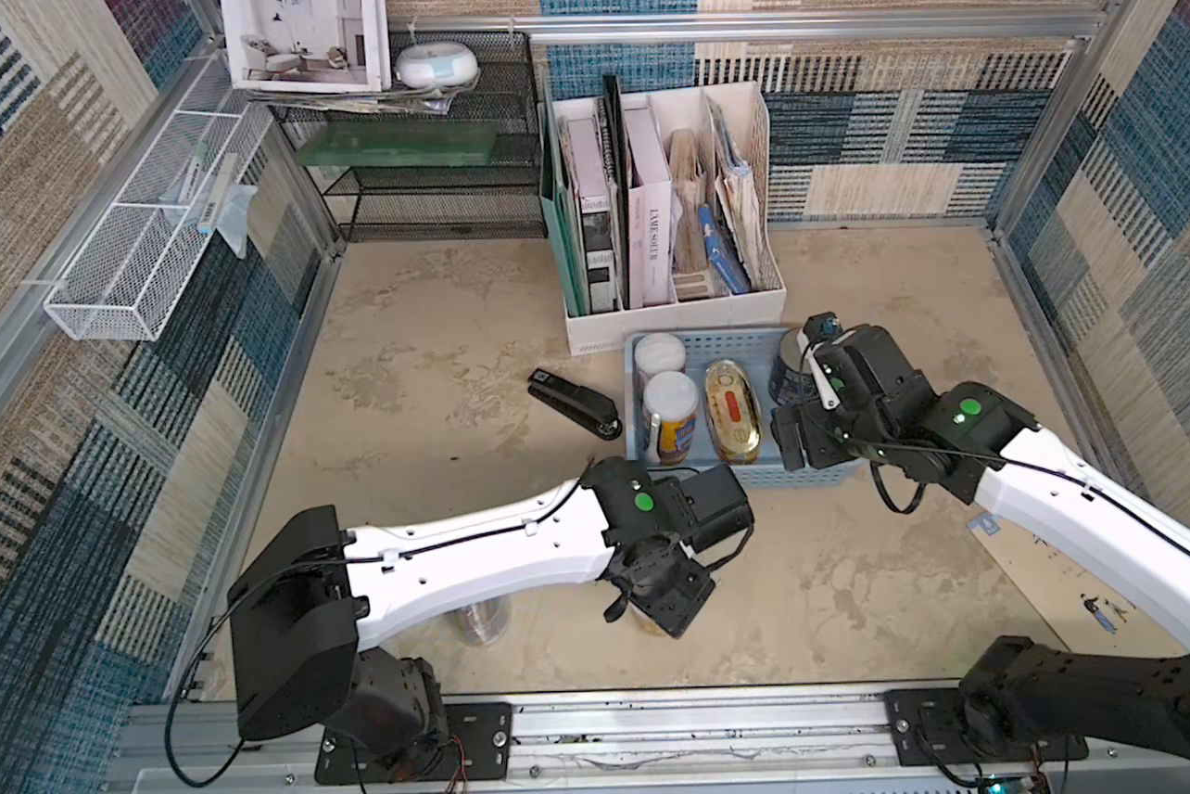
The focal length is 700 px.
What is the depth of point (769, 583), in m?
0.854
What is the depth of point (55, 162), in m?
0.689
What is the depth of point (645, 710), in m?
0.785
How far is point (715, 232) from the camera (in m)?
0.999
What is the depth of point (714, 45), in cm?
101.0
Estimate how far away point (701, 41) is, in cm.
101.0
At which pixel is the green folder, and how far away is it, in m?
(563, 217), 0.867 m
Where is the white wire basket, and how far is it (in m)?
(118, 285), 0.711 m
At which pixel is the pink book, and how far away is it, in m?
(648, 160), 0.964 m
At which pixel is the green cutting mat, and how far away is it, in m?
(340, 144), 0.994 m
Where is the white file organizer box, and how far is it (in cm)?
(673, 201), 95.8 cm
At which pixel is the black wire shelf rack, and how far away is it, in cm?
(478, 164), 96.2 cm
